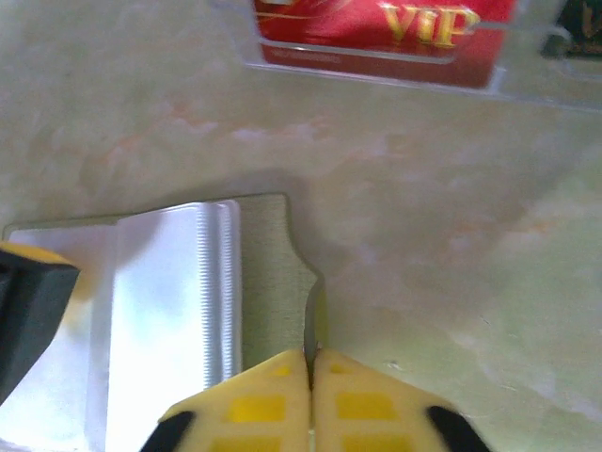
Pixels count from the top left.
Distance (the card holder @ column 268, row 273, the surface at column 438, row 24): 103 millimetres
the surface at column 524, row 289-the card holder @ column 268, row 273 closer to camera: the surface at column 524, row 289
the surface at column 502, row 312 → the surface at column 63, row 63 length: 231 millimetres
d_depth(the surface at column 63, row 63, the surface at column 502, row 312): 69 millimetres
